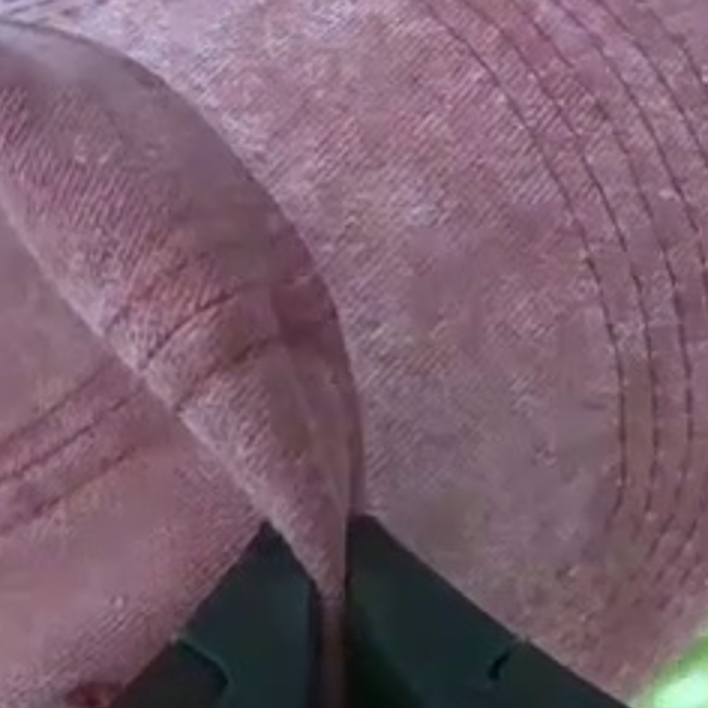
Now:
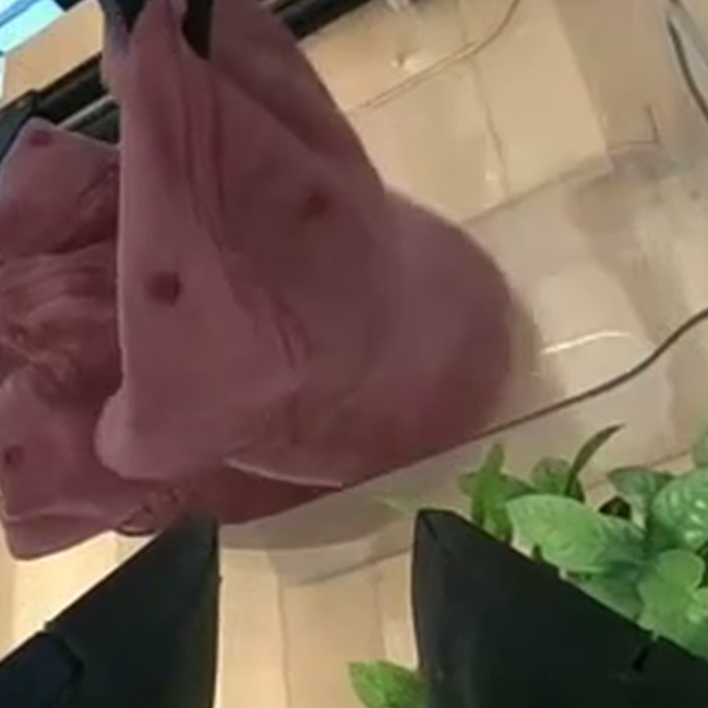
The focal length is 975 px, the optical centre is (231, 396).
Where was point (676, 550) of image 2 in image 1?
hidden
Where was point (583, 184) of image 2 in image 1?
hidden
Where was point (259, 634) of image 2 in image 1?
hidden
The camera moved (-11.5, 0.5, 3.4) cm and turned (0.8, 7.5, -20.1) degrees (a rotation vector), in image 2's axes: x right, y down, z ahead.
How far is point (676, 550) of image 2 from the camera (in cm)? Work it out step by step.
Same point in image 1: hidden, so can't triangulate
Depth by eye ~ 20.9 cm
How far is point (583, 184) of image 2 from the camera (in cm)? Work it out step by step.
Same point in image 1: hidden, so can't triangulate
Depth by eye ~ 44.0 cm
